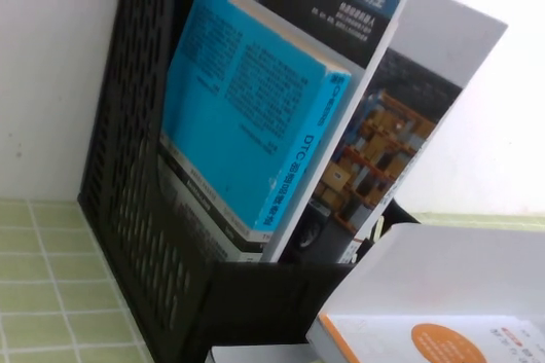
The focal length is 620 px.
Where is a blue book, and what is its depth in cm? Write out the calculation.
Location: (253, 92)
Edge pixels: (198, 188), (283, 19)
Apparent span = √((283 − 198)² + (188 − 19)²) = 189 px
Real span ≈ 13.1 cm
Depth = focal length × real span / apparent span = 620 × 13.1 / 189 = 43.0 cm
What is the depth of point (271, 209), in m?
0.40
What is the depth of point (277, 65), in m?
0.39
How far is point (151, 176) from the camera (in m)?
0.49
